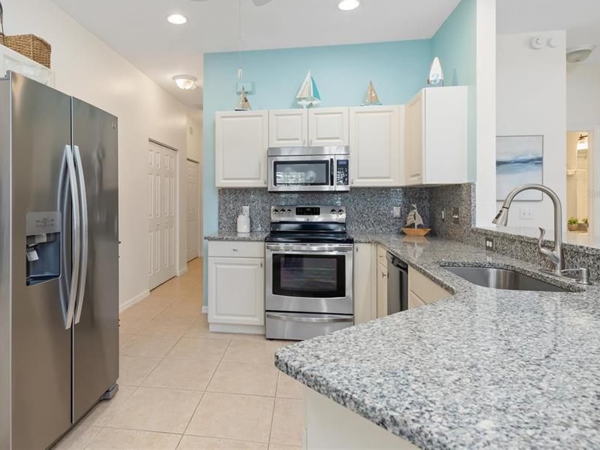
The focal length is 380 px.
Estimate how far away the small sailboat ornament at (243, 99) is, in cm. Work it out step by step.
Opposite edges: (243, 85), (244, 110)
Real size ≈ 24.1 cm
Size in the image = √((244 - 243)² + (110 - 85)²) = 25 px
Depth = focal length · real size / size in the image = 380 · 24.1 / 25 = 366.3 cm
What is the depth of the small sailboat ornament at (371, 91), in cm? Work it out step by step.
Opposite edges: (372, 81), (372, 105)
Real size ≈ 22.6 cm
Size in the image = 105 - 81 = 24 px
Depth = focal length · real size / size in the image = 380 · 22.6 / 24 = 357.8 cm
